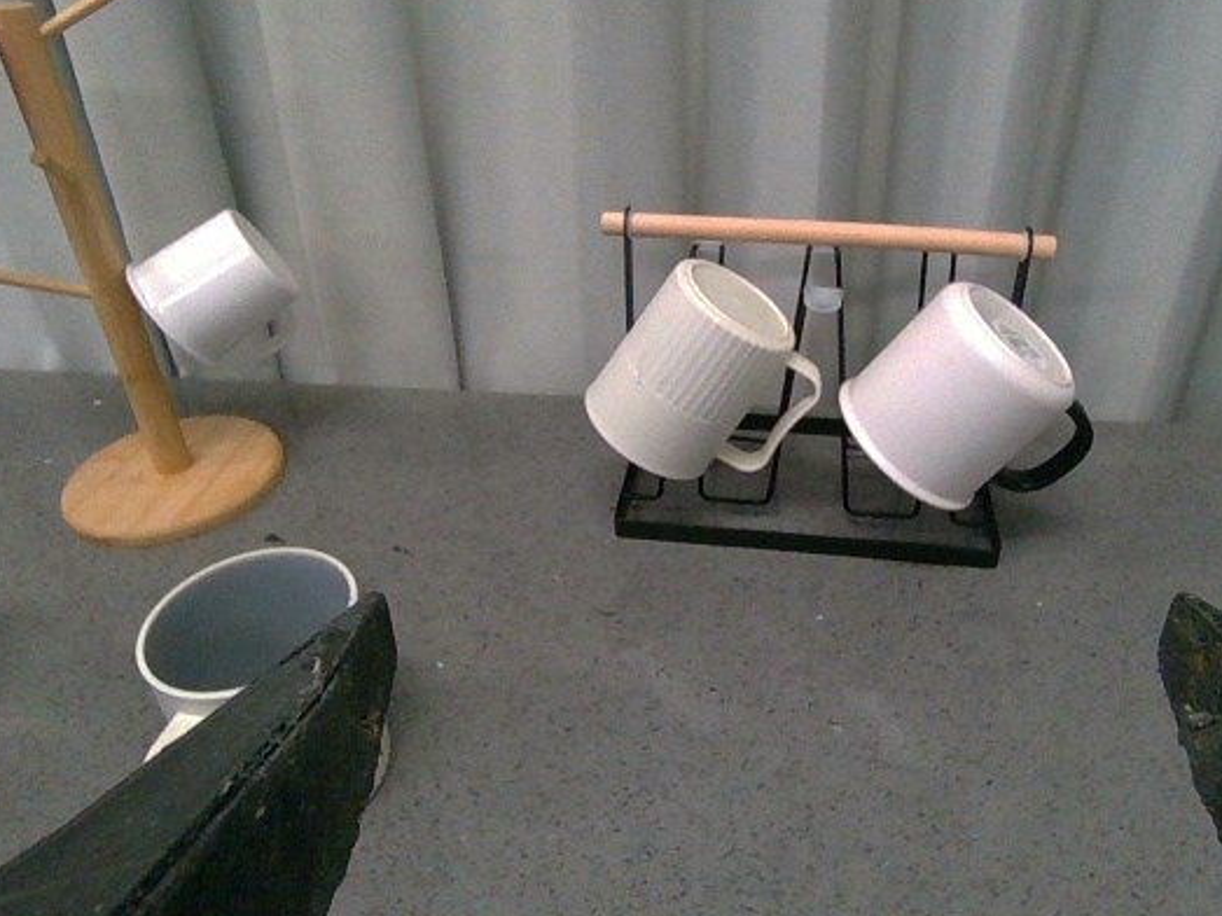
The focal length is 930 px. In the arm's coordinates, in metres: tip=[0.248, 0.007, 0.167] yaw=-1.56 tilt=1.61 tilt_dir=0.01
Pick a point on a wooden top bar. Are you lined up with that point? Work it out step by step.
Wooden top bar: at (823, 232)
Where the gripper would land if lowered straight down: below the picture
Gap right in the picture ≈ 0.065 m
Gap up in the picture ≈ 0.423 m
Picture right, in the arm's axes = (cos(yaw), sin(yaw)) = (cos(-1.56), sin(-1.56)) = (0.011, -1.000)
Picture up, in the arm's axes = (-sin(yaw), cos(yaw)) = (1.000, 0.011)
Move = gap right × picture right + gap up × picture up = 0.065 × (0.011, -1.000) + 0.423 × (1.000, 0.011) = (0.424, -0.060) m
Target = tip + move = (0.248, 0.007) + (0.424, -0.060) = (0.672, -0.053) m
Distance to move = √(0.424² + (-0.060)²) = 0.428 m
Lined up (within 0.02 m)? 0.428 ≥ 0.02, so no
